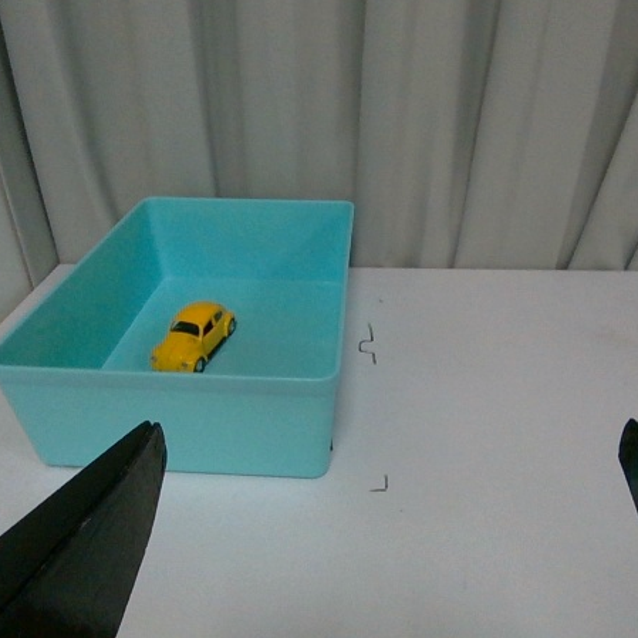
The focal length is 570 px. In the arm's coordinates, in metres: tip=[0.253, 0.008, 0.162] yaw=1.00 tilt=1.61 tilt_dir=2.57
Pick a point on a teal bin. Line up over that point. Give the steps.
Teal bin: pixel (306, 382)
Spot straight below the gripper: below the picture
Gap right in the picture ≈ -0.023 m
Gap up in the picture ≈ 0.212 m
Picture right, in the arm's axes = (cos(yaw), sin(yaw)) = (cos(1.00), sin(1.00)) = (0.540, 0.841)
Picture up, in the arm's axes = (-sin(yaw), cos(yaw)) = (-0.841, 0.540)
Move = gap right × picture right + gap up × picture up = -0.023 × (0.540, 0.841) + 0.212 × (-0.841, 0.540) = (-0.191, 0.095) m
Target = tip + move = (0.253, 0.008) + (-0.191, 0.095) = (0.062, 0.103) m
Length of the move = √((-0.191)² + 0.095²) = 0.213 m
Lined up to begin with (within 0.02 m)? 0.213 ≥ 0.02, so no
